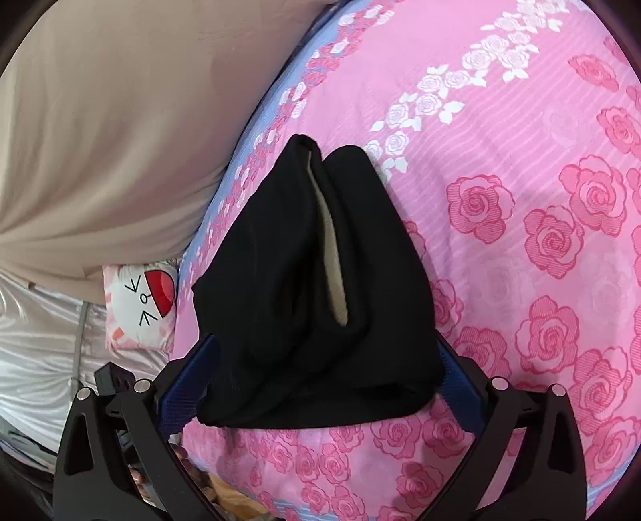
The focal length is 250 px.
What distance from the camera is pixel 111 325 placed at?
2.258ft

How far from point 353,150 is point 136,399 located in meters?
0.183

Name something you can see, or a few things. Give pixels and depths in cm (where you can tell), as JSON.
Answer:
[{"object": "pants", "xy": [320, 304]}, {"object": "white cat-face pillow", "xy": [140, 300], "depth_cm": 73.0}, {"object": "tan cover", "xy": [120, 140]}]

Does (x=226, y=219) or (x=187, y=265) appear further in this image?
(x=187, y=265)

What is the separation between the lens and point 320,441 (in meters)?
0.139

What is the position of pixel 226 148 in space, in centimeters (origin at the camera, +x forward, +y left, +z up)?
(49.0, 20.7, 25.2)

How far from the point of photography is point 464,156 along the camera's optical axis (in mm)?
107

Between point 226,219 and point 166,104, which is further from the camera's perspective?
point 226,219

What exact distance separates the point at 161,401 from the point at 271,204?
0.137 m

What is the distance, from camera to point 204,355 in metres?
0.099

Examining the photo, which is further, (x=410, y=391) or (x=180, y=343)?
(x=180, y=343)

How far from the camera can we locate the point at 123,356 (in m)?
0.742

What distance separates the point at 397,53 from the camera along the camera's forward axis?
165mm

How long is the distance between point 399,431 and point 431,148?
158 mm

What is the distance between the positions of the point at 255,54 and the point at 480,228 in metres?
0.444

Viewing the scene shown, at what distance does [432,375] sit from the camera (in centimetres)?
8.4

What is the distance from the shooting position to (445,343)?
0.297ft

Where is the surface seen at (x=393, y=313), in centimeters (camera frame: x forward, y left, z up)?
(10.2, -3.2, -2.3)
